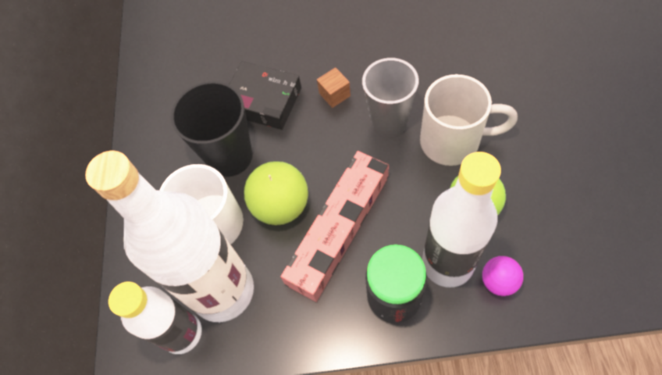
Does the cube at (x=333, y=87) lie farther from the camera than the jar at (x=395, y=283)?
Answer:
Yes
Could you estimate how far the cup at (x=389, y=87) is from the camera (metres)?
Answer:
0.695 meters
Depth of pixel (x=488, y=111) from the viewer (metres)?
Answer:
0.621 meters
Is the ball at (x=503, y=276) less than 0.4 meters out from the lens?
Answer:
No
For pixel (x=452, y=186) and pixel (x=400, y=56), whose distance to the camera is larger?
Answer:
Pixel (x=400, y=56)
Measure the cup at (x=389, y=87) to pixel (x=488, y=111), straight line. Measure in metres.
Answer:
0.133 meters
Please report the distance between the lens and pixel (x=341, y=151). Measure in metres.
Answer:
0.713 meters
how far apart the jar at (x=395, y=283) and the cube at (x=333, y=87)
Measure in metres.
Answer:
0.296 meters
